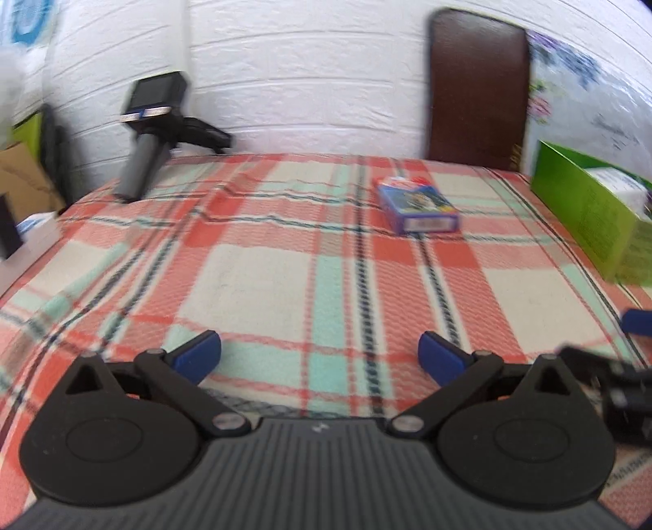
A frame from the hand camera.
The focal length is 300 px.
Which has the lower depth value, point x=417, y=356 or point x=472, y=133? Point x=417, y=356
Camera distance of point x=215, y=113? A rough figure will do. 435 millimetres
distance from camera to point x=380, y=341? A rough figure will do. 154 millimetres
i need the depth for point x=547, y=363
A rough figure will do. 71 millimetres
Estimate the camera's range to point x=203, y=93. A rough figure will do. 415 millimetres
